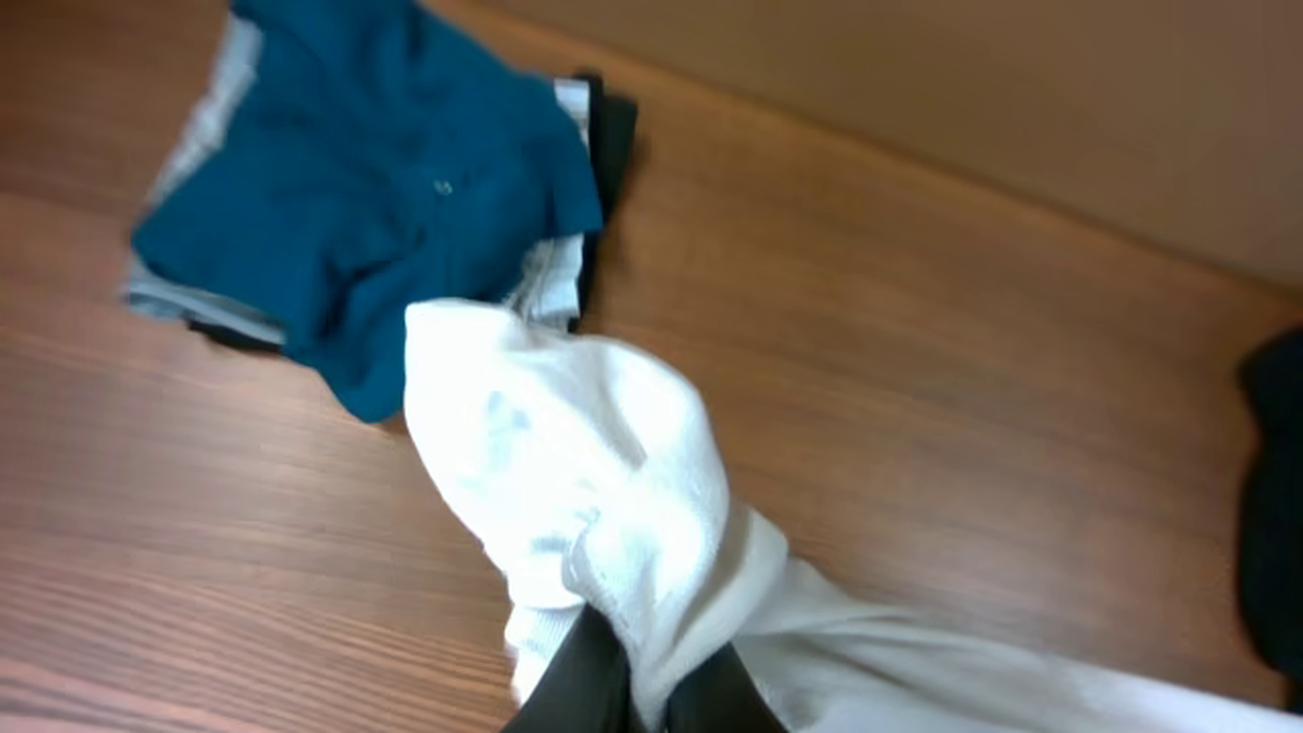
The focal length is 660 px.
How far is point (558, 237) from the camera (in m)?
0.478
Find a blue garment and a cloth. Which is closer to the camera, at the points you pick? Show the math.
Blue garment: pixel (395, 172), depth ≈ 43.1 cm
Cloth: pixel (1273, 365), depth ≈ 64.9 cm
Compare the depths: 43.1 < 64.9
Answer: blue garment
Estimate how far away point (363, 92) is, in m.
0.420
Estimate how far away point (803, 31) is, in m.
0.505
